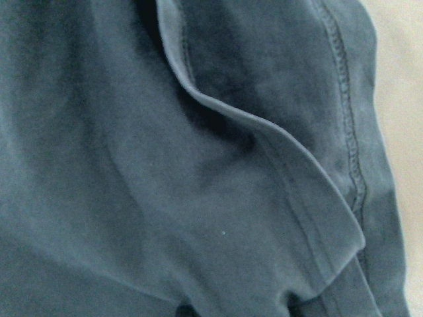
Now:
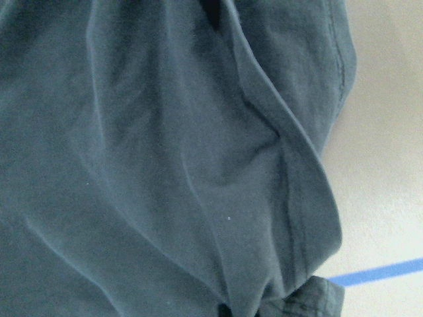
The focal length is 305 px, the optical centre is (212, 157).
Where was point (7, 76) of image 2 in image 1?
out of view
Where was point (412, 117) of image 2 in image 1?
out of view
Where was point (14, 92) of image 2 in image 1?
out of view
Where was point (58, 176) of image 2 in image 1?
out of view
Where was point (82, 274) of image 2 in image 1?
out of view
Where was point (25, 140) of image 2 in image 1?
out of view
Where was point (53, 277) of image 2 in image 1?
out of view
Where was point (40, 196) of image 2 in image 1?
out of view
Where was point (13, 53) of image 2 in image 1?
out of view
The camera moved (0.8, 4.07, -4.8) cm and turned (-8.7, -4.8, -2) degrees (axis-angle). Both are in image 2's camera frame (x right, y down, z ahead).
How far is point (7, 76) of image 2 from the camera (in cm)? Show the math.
Same point in image 1: out of view, so can't triangulate
Estimated depth ≈ 20.7 cm
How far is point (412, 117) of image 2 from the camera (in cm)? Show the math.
Same point in image 1: out of view, so can't triangulate
Estimated depth ≈ 18.2 cm
